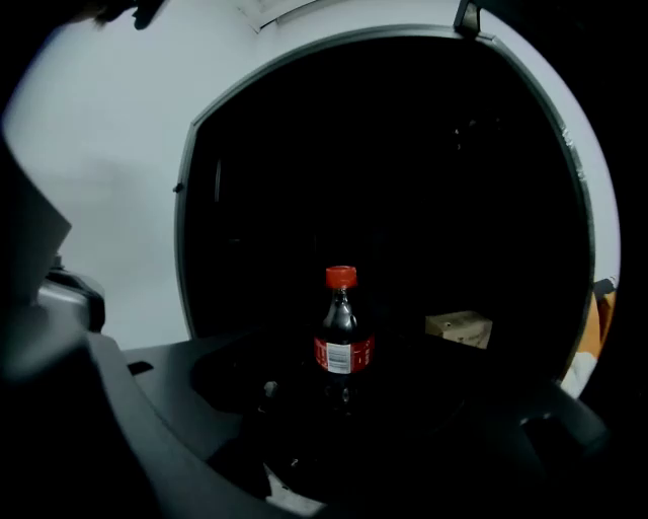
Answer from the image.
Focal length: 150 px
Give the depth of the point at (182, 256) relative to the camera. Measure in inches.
5.1 inches
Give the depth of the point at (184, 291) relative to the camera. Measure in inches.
5.1 inches
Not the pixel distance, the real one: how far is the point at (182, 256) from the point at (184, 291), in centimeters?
3.7 centimeters
